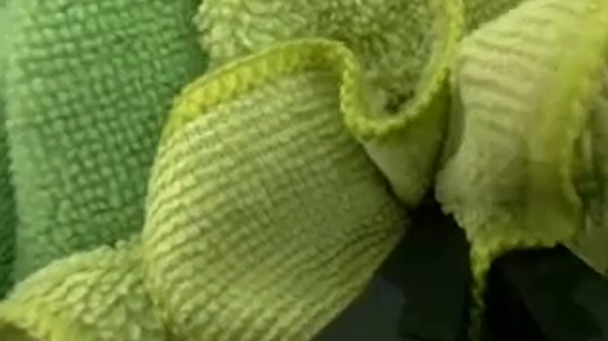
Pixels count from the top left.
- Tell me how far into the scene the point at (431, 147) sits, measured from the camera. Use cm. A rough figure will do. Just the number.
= 9
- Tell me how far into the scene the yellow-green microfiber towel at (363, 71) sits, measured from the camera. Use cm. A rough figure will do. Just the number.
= 9
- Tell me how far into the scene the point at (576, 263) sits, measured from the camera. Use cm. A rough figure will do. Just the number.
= 7
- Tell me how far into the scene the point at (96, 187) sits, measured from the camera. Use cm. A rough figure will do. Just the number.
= 10
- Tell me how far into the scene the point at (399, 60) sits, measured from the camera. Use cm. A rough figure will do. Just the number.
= 9
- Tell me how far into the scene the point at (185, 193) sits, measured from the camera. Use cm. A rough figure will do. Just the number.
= 9
